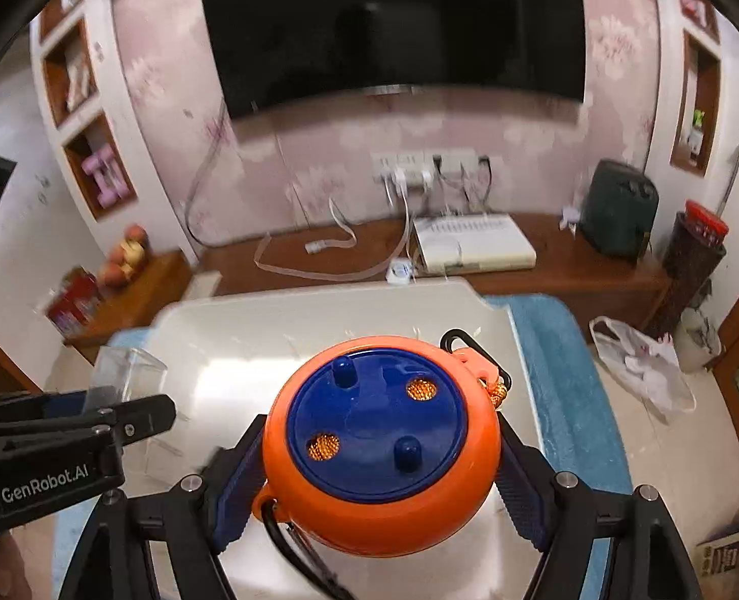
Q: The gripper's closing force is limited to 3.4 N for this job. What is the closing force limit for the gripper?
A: The gripper's closing force is limited to 3.4 N.
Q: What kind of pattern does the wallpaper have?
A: A pale floral pattern on pink.
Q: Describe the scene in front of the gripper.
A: A black gripper holds a round orange and blue object with a carabiner over a pale table in a home. Behind it, a long wooden bench against the wall holds a white box, cables and a dark green object, with a large black screen above. Wall niches with small items stand on both sides, and a white plastic bag lies on the floor to the right.
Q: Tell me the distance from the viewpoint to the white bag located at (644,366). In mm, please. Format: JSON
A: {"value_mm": 804}
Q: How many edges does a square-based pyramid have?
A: A square-based pyramid has eight edges.
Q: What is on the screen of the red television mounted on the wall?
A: The television is black, and its screen looks off.
